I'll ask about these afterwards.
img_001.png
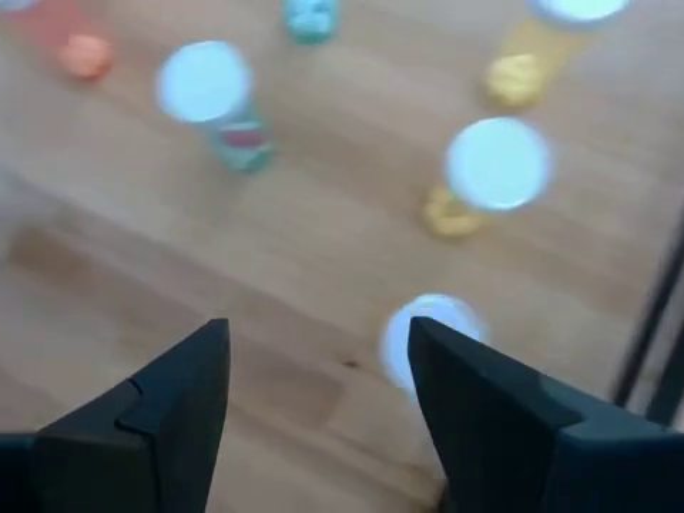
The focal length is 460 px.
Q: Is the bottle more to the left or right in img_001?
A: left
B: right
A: A
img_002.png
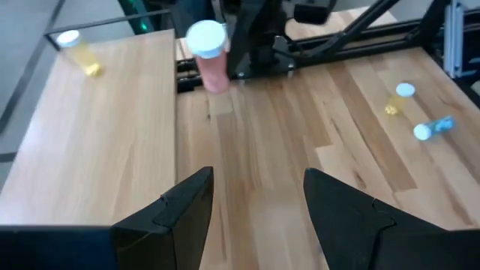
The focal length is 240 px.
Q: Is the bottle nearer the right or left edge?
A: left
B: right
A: A
